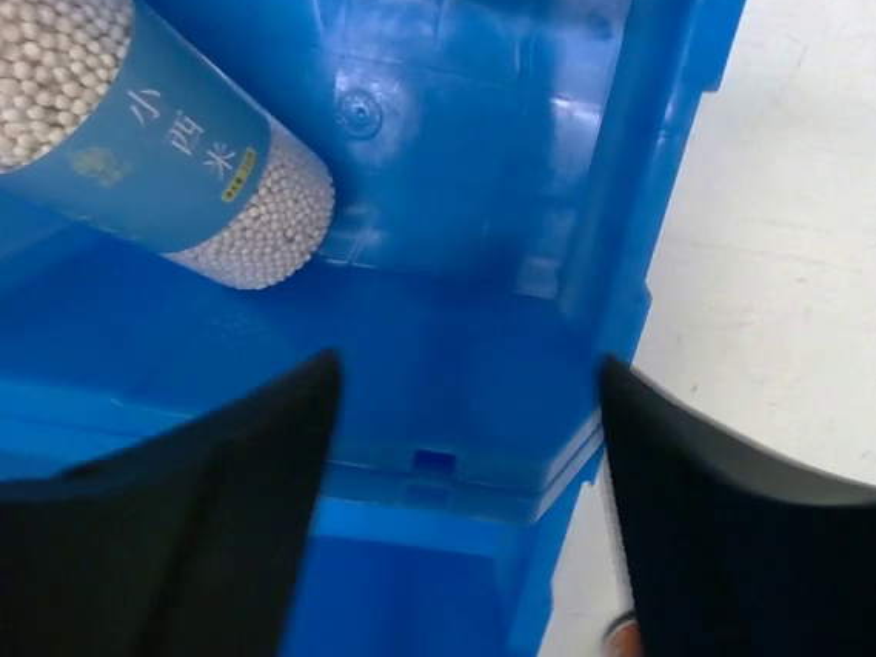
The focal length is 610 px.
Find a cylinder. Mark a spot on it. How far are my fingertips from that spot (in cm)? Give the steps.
Where the fingertips would meet: at (467, 364), depth ≈ 14.9 cm
Cylinder: at (128, 134), depth ≈ 14.9 cm
Forward = object depth - fingertip depth = 14.9 - 14.9 = 0.0 cm
Right of the fingertips ≈ -8.4 cm
Down from the fingertips ≈ -5.7 cm
Straight-line distance = sqrt(forward^2 + right^2 + down^2) = sqrt(0.0^2 + (-8.4)^2 + (-5.7)^2) = 10.2 cm
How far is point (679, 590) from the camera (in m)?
0.083
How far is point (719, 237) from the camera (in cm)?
25.7
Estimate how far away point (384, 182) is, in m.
0.243
